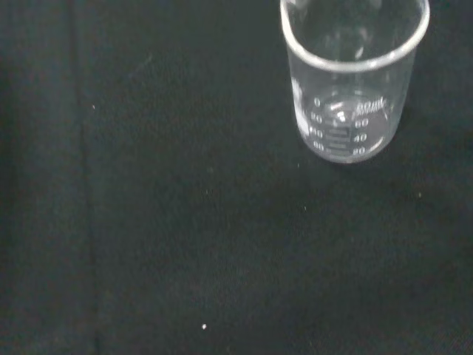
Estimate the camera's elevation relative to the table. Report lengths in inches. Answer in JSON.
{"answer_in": 8}
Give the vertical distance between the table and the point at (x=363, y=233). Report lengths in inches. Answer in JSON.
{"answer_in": 0}
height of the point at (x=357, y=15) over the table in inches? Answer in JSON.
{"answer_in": 2}
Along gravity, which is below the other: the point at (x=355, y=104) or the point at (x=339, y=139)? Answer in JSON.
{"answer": "point at (x=339, y=139)"}
